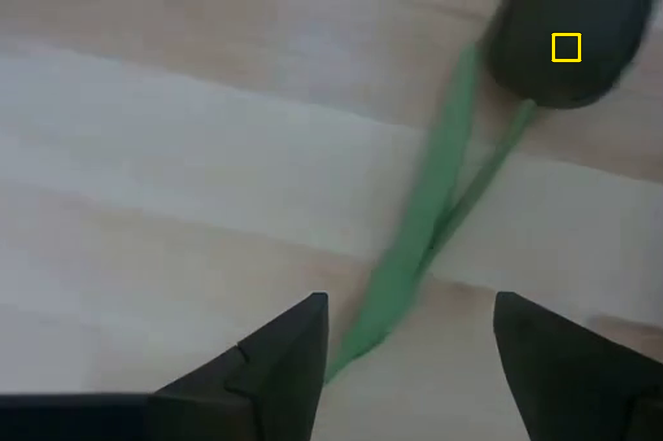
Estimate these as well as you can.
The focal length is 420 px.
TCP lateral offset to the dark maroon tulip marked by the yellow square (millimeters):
39 to the right
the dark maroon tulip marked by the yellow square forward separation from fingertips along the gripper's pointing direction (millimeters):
21
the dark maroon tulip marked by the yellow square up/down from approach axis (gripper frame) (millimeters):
63 up
